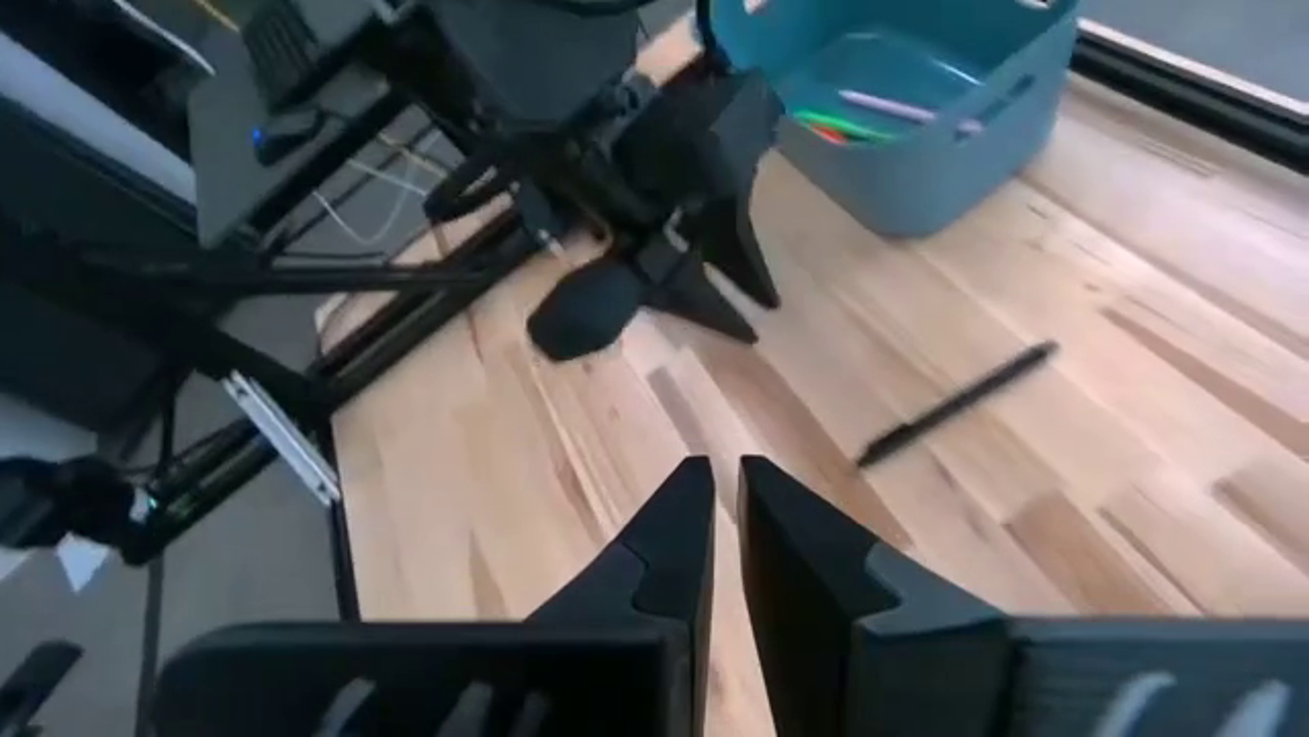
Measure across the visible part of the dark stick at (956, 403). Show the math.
Physical size: about 14.5 cm
Opposite edges: (857, 462), (1056, 345)
Apparent size = sqrt((1056 - 857)^2 + (462 - 345)^2) = 231 px
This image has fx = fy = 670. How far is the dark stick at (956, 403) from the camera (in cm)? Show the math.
Distance from the camera = focal length * physical size / apparent size = 670 * 14.5 / 231 = 42.1 cm
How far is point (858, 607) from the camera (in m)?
0.061
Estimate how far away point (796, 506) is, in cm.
8.5
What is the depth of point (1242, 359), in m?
0.369
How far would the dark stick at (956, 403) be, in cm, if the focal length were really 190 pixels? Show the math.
Distance from the camera = focal length * physical size / apparent size = 190 * 14.5 / 231 = 11.9 cm
